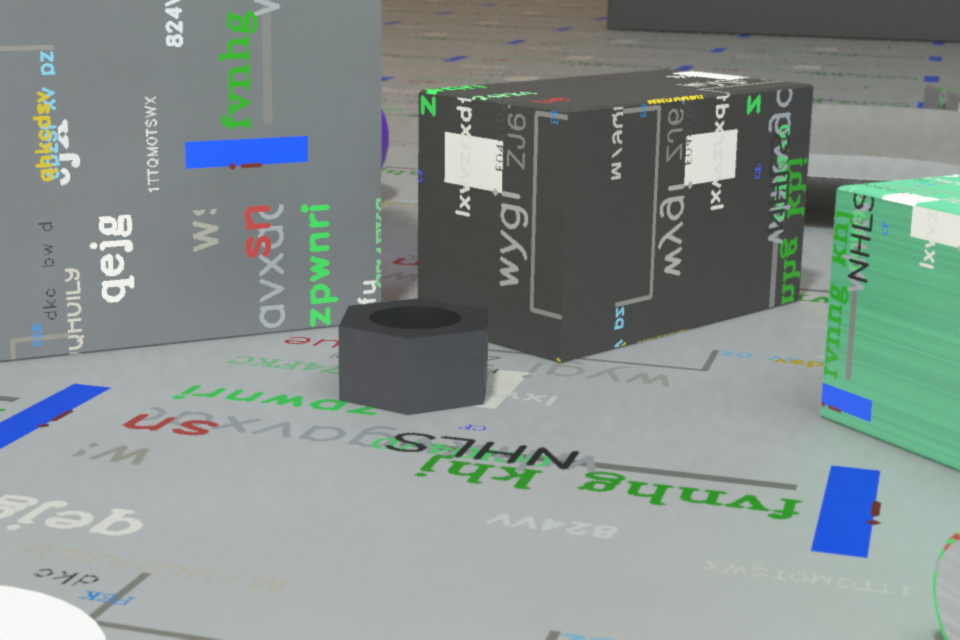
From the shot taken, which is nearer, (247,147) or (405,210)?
(247,147)

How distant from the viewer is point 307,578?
309mm

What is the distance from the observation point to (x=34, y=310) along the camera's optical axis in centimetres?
45.0

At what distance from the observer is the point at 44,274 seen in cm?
44.9

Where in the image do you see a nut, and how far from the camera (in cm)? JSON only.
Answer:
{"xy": [413, 355], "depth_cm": 40.6}

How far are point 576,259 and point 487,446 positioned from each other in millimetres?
87

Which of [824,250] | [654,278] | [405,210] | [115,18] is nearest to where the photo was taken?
[115,18]

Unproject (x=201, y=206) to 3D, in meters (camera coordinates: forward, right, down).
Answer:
(0.465, -0.082, -0.033)

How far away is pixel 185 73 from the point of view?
454 millimetres

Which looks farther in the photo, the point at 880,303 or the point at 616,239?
the point at 616,239

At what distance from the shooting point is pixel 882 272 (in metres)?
0.387

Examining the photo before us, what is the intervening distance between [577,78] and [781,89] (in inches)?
2.61

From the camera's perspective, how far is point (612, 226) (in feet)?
1.516

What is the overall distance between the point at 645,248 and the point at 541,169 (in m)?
0.045

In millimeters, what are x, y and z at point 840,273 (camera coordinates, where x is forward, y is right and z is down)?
(400, 91, -12)

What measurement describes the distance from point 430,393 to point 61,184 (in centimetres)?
12.4

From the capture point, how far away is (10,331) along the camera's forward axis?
1.472ft

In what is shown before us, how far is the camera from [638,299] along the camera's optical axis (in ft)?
1.564
